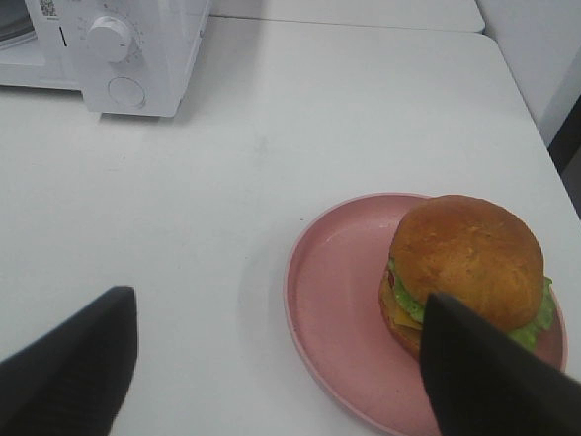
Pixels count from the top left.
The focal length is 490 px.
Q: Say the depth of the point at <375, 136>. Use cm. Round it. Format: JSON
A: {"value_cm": 53}
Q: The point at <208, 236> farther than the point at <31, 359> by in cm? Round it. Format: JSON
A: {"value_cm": 36}
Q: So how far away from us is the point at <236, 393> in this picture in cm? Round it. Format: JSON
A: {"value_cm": 35}
